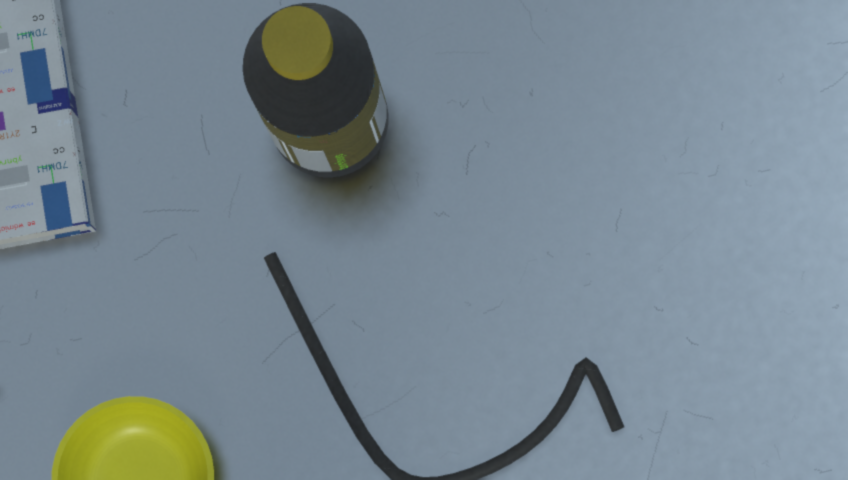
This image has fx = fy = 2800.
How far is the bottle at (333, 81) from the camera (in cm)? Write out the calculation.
Actual span: about 5.7 cm
Endpoints: (261, 118), (373, 62)
Apparent span = sqrt((373 - 261)^2 + (118 - 62)^2) = 125 px
Depth = focal length * actual span / apparent span = 2800 * 5.7 / 125 = 127.7 cm
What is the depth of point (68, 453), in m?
1.336
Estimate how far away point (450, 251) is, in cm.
135.9
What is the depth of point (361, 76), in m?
1.256
